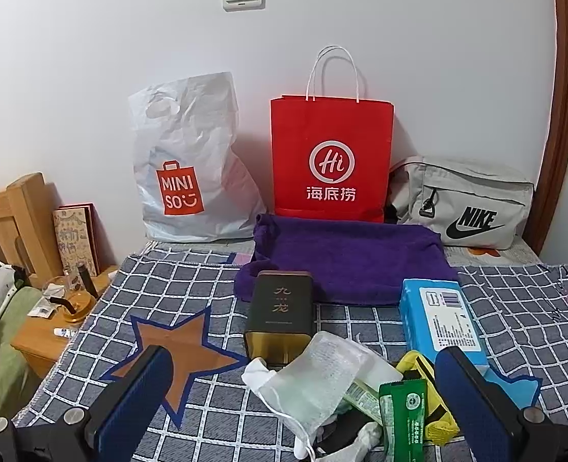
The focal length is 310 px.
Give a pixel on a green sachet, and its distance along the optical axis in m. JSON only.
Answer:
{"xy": [404, 435], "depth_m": 0.231}

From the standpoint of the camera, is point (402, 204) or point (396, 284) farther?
point (402, 204)

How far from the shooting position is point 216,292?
48.5 centimetres

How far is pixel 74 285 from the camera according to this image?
0.72 metres

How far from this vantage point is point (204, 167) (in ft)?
1.69

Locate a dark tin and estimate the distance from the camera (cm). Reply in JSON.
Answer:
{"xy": [282, 313], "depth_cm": 35.8}

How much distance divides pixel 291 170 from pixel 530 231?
2.306ft

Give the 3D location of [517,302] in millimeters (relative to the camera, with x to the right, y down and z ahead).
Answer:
(417, 120, 435)

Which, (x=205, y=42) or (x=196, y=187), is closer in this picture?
(x=196, y=187)

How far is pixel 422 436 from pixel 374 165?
0.47 metres

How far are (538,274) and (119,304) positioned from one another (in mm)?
813

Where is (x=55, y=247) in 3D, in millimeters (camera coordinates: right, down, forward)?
(-723, 31, 795)

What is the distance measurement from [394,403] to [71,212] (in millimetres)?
928

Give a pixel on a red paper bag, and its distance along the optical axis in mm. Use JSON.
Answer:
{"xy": [333, 155], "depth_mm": 571}

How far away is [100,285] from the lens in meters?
0.77

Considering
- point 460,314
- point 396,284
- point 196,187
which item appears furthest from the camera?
point 196,187

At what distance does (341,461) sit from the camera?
0.23 meters

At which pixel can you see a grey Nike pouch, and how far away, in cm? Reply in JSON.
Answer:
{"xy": [463, 201], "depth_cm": 56.3}

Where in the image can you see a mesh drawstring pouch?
(315, 379)

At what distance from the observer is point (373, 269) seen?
529 millimetres

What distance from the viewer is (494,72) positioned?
21.67 inches

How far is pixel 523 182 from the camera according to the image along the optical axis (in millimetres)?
548

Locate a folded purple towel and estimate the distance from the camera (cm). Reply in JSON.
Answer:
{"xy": [346, 262], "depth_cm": 55.0}
